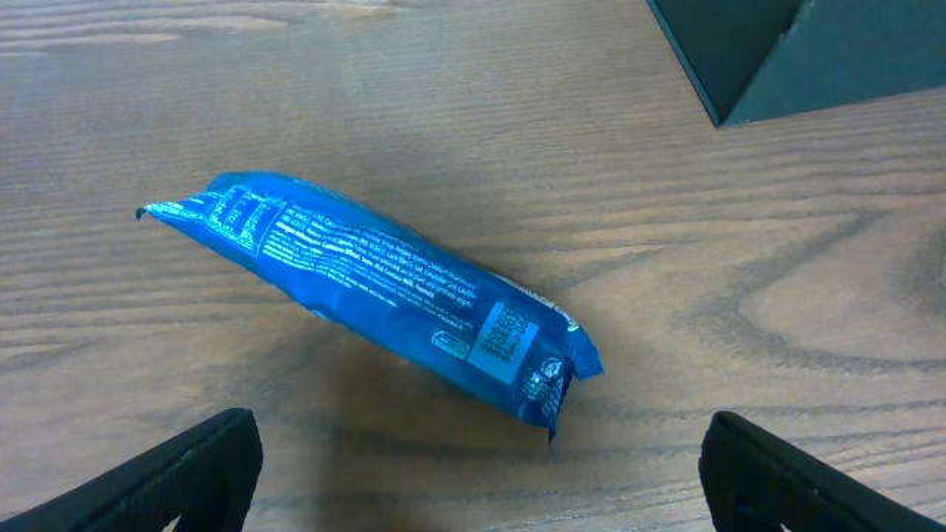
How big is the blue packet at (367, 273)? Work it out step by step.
True size ~ 15.5 cm
Endpoints: (206, 190), (570, 378)
Size in pixels = sqrt((570 - 206)**2 + (378 - 190)**2) = 410 px
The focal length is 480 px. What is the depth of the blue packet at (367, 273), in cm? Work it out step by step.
Depth = focal length * true size / size in pixels = 480 * 15.5 / 410 = 18.1 cm
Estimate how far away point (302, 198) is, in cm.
18.6
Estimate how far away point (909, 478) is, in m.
0.182
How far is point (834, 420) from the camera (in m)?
0.190
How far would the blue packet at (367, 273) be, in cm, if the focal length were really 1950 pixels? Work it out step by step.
Depth = focal length * true size / size in pixels = 1950 * 15.5 / 410 = 73.7 cm
